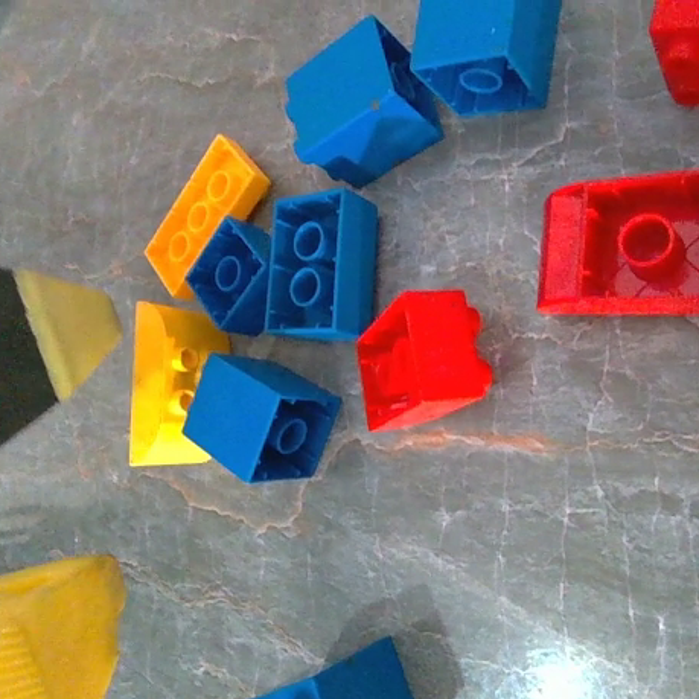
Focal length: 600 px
fingertip plane to the studded blue plastic brick at (481, 52) = 4.5 inches
approach-axis distance from the jaw tips to the blue lego at (363, 114) = 5.1 inches
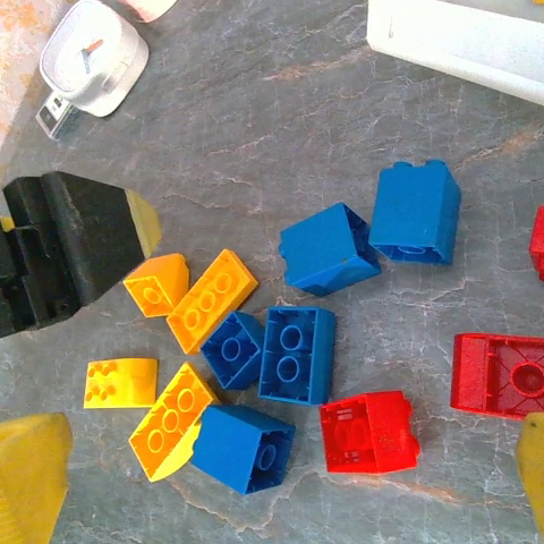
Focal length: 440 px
fingertip plane to the blue brick at (418, 197) = 4.9 inches
